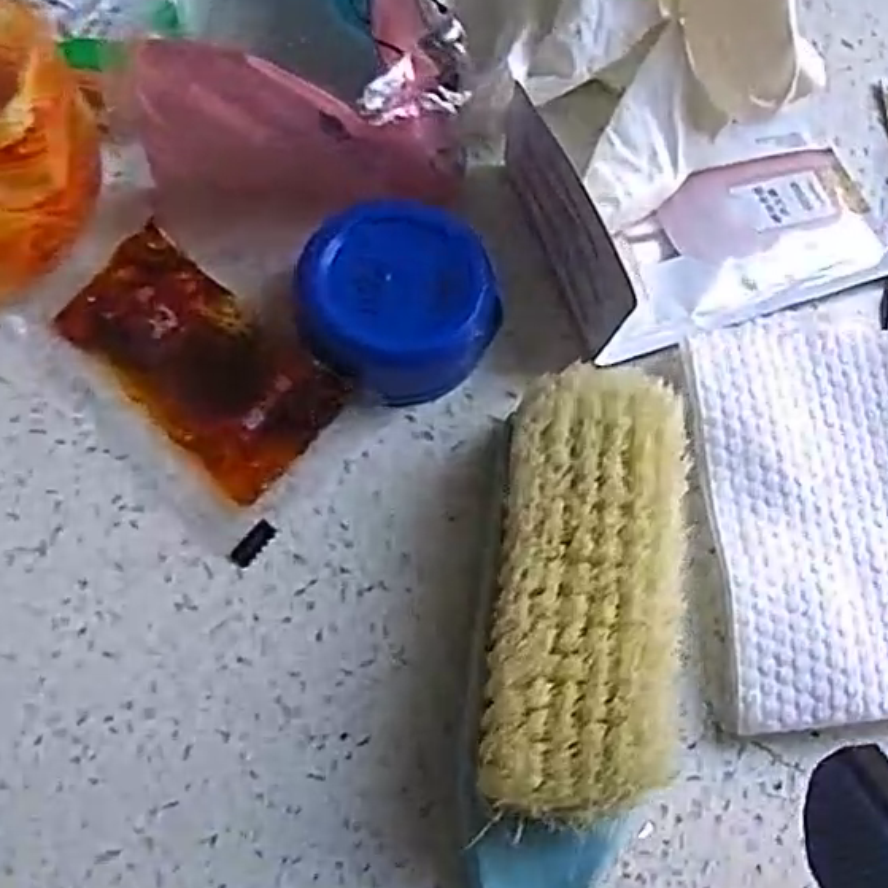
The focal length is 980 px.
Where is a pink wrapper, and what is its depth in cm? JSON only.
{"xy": [285, 116], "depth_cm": 20.3}
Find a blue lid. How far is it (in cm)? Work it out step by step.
Position in the image: (394, 299)
Edges: (318, 229), (480, 362)
Size in pixels = √((480 - 318)² + (362 - 229)²) = 210 px
Real size ≈ 4.6 cm
Distance from the camera = focal length · real size / size in pixels = 980 · 4.6 / 210 = 21.5 cm
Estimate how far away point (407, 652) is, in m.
0.193
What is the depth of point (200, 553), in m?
0.199
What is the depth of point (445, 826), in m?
0.180
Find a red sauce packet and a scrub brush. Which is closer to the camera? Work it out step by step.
Red sauce packet: at (197, 362), depth ≈ 20.9 cm
Scrub brush: at (577, 617), depth ≈ 17.1 cm
Depths: 17.1 < 20.9
Closer: scrub brush
